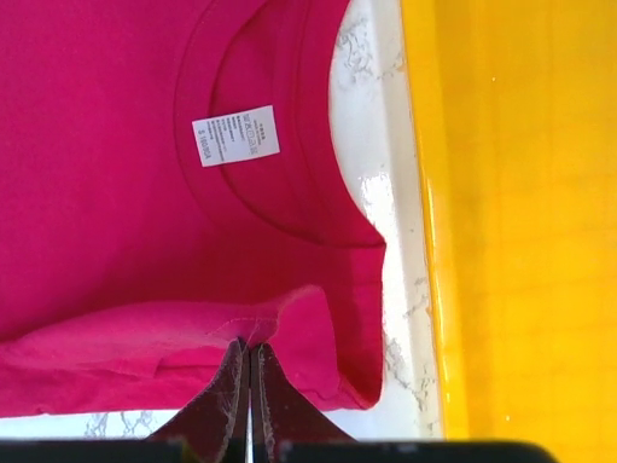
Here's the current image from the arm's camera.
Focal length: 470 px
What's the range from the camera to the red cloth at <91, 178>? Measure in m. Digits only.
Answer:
0.269
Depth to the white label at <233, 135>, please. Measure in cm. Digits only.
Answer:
25.2
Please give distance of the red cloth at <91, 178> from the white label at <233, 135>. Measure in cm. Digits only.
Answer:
8.6
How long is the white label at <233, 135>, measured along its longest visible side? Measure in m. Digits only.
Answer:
0.043
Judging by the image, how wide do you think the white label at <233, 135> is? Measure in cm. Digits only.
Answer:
2.5
